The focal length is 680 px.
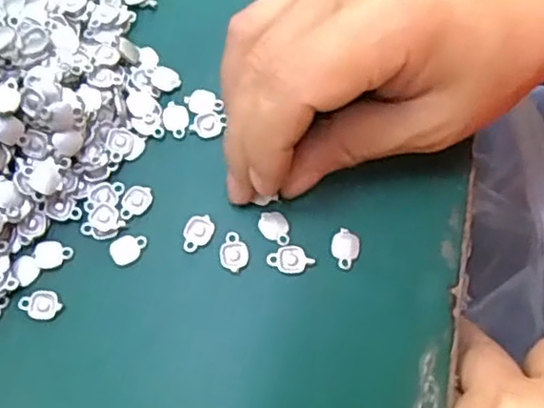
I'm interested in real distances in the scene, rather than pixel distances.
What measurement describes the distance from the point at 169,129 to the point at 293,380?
10.2 cm

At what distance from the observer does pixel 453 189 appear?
252 millimetres

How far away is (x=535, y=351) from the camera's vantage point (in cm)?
24.2

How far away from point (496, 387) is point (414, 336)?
0.099 ft

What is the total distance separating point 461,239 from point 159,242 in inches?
4.23

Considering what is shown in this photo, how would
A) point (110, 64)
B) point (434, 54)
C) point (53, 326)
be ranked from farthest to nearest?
point (110, 64), point (53, 326), point (434, 54)

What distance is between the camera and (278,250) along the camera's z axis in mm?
239

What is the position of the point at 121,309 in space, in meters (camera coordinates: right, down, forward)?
(-0.051, 0.036, 0.231)

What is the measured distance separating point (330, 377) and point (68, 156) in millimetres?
118

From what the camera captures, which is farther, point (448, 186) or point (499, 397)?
point (448, 186)

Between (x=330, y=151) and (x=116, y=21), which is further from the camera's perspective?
(x=116, y=21)

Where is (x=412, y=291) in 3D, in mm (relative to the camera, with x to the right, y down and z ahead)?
(49, 30, 238)

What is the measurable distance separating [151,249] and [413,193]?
9.7 centimetres

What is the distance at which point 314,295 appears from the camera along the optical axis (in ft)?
0.774

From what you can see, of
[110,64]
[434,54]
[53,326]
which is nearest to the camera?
[434,54]

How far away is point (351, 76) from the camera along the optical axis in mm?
197

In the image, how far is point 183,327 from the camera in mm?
229

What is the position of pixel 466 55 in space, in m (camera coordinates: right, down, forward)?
(0.058, -0.044, 0.205)

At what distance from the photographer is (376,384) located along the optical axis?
227mm

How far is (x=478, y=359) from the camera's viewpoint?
0.239 metres

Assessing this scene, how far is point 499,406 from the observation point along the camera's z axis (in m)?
0.210

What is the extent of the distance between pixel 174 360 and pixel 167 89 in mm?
102

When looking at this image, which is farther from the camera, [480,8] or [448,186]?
[448,186]
